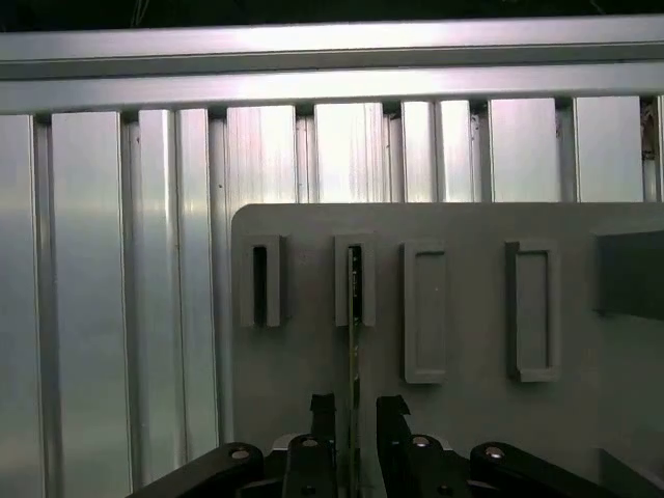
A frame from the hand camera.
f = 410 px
How far is the surface at (444, 338) away from the surface at (418, 115)? Give it in cm. 10.1 cm
How far back from the lens is the surface at (571, 450)? Give it in cm. 17.8 cm
Taking 10 cm as the threshold, is the surface at (276, 218) beyond it from the camera? Yes
From the camera, how far is the surface at (382, 242)? Give it in cm. 17.7 cm
At what distance from the camera does the surface at (444, 338) appear? Give it in cm. 17.2 cm
distance camera the surface at (418, 115)
Give it in cm. 18.8 cm
